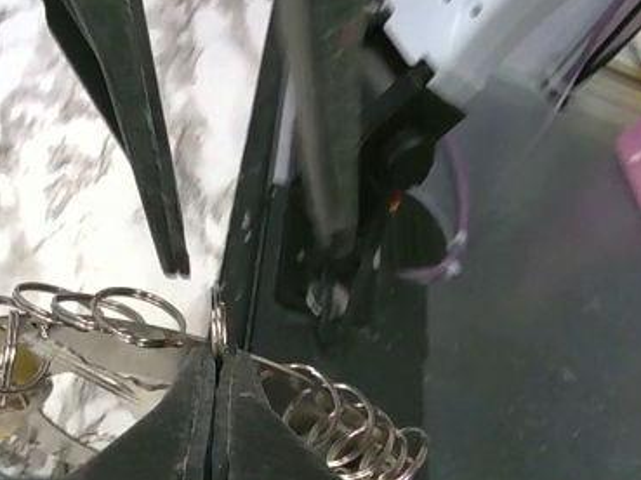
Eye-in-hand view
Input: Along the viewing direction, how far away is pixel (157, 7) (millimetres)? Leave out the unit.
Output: 585
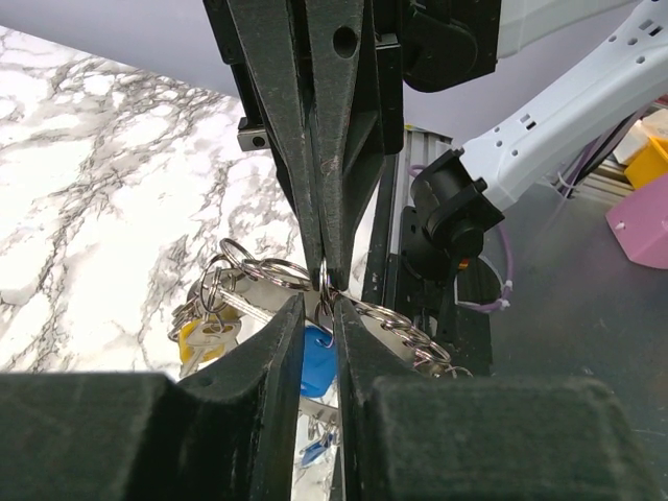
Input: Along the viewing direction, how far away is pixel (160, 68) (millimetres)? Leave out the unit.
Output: 672
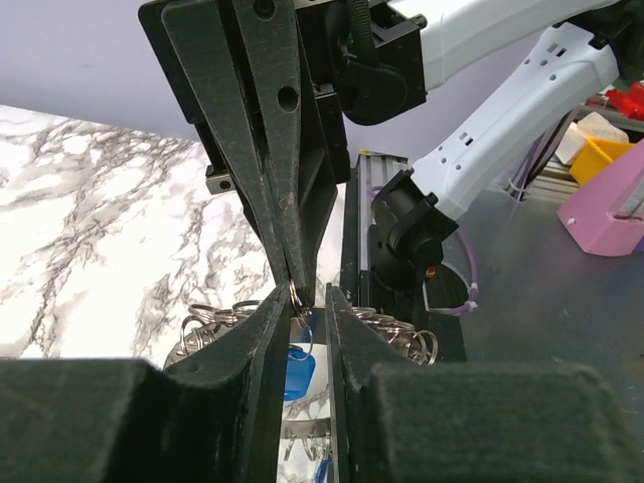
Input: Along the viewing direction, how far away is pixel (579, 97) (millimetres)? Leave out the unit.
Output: 343
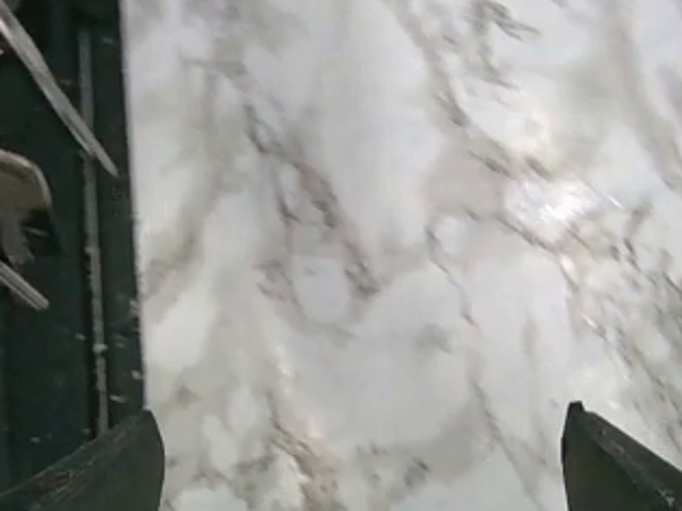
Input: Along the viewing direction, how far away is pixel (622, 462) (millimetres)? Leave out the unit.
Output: 112
